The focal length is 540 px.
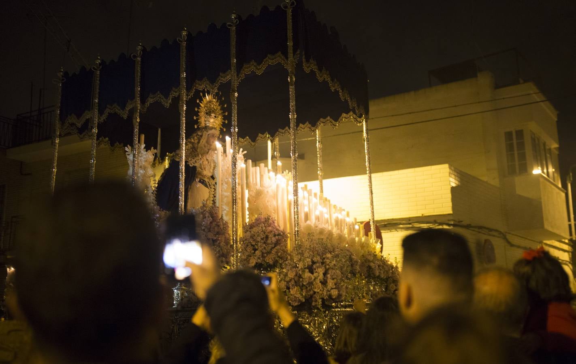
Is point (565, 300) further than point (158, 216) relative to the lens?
No

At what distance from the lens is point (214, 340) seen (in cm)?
296

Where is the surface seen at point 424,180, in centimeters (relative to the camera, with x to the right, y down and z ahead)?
(313, -3, 1235)

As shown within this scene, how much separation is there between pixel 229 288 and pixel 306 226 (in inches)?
214

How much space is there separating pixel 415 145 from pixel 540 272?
1445cm

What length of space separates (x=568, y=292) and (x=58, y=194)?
8.04ft

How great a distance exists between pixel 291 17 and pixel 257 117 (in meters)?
3.71

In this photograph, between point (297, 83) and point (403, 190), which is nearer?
point (297, 83)

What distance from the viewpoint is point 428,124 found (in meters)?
16.7

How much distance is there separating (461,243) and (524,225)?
14781mm

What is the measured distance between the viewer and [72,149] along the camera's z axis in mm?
15117

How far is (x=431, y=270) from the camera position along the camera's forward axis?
1.89 metres

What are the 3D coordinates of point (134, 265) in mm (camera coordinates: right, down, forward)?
(-320, 175, 1123)

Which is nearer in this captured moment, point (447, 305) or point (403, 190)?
point (447, 305)

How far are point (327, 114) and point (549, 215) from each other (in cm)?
1011

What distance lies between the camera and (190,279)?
1.78 m

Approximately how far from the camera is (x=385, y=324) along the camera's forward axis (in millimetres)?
2480

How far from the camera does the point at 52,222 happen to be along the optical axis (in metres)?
1.11

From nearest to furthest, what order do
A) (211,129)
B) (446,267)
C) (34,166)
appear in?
(446,267) → (211,129) → (34,166)

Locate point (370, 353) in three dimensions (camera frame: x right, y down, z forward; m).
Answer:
(0.38, 0.79, 2.46)

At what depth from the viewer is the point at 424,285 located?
74.3 inches

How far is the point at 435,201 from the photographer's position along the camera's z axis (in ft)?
39.8

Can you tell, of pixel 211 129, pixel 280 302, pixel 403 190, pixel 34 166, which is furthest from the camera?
pixel 34 166
